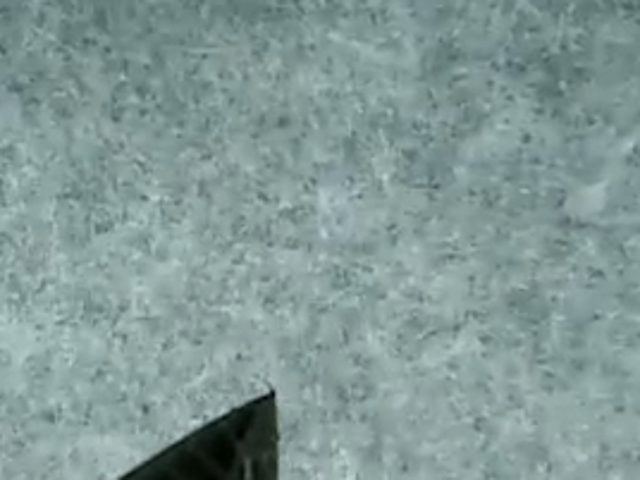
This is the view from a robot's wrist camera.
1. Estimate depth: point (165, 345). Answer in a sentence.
Point (165, 345) sits 16.9 cm from the camera.
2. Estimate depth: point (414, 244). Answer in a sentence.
Point (414, 244) sits 16.2 cm from the camera.
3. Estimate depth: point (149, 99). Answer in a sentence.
Point (149, 99) sits 16.3 cm from the camera.
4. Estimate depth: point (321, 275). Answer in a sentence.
Point (321, 275) sits 16.4 cm from the camera.
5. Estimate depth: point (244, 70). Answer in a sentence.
Point (244, 70) sits 16.1 cm from the camera.
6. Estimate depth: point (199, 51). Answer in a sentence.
Point (199, 51) sits 16.1 cm from the camera.
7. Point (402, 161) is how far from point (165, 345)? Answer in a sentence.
The 3D distance between point (165, 345) and point (402, 161) comes to 4.7 cm.
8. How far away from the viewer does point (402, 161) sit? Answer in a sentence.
The distance from the camera to point (402, 161) is 16.1 cm.
